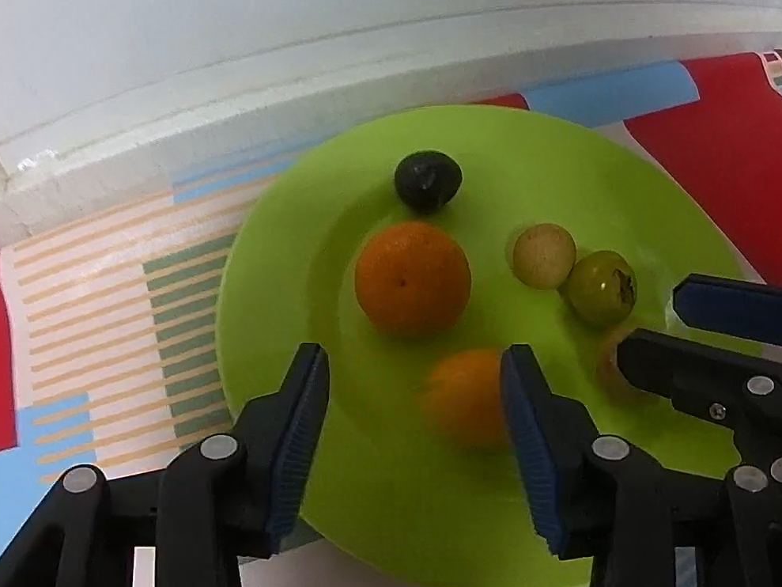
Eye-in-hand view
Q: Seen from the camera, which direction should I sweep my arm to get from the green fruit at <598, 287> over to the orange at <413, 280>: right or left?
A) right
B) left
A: B) left
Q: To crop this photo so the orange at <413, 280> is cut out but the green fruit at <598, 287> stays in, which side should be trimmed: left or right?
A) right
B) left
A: B) left
